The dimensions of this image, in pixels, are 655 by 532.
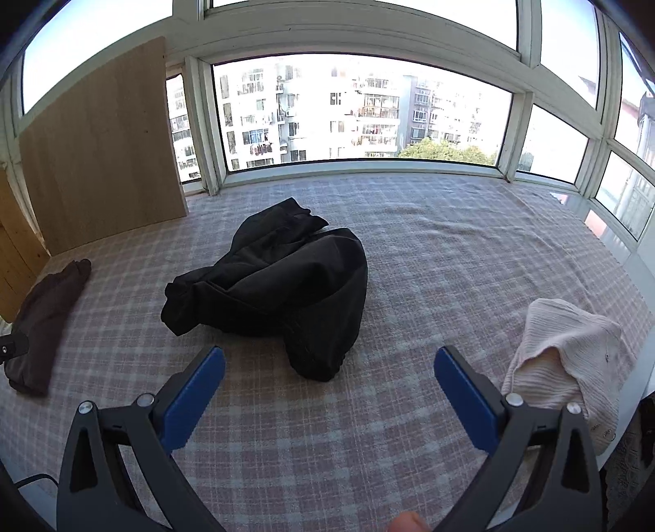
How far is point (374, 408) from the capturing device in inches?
9.05

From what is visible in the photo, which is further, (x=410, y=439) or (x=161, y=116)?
(x=161, y=116)

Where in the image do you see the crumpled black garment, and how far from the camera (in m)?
(278, 282), 0.230 m

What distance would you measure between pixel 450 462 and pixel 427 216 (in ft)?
1.400

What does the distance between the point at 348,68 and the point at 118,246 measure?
0.655m

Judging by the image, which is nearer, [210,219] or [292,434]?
[292,434]

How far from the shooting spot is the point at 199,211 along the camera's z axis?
0.487 meters

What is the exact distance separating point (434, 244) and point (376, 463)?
0.351 m

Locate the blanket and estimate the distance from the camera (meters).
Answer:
[450,254], 0.394 meters

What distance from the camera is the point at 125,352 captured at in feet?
0.834

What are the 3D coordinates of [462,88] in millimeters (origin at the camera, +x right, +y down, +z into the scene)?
(364, -504, 478)

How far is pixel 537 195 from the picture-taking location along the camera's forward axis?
2.039 ft

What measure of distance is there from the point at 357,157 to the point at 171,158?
17.70 inches

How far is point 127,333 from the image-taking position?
0.901 feet

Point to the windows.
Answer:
(360, 110)

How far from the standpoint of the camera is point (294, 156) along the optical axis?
0.582m

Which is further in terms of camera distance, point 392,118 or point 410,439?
point 392,118

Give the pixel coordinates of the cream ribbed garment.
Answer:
[569,360]

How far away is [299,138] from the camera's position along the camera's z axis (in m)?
0.549

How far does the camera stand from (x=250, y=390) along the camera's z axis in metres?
0.242

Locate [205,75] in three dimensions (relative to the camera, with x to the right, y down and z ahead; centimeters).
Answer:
(-25.8, -41.5, 36.2)
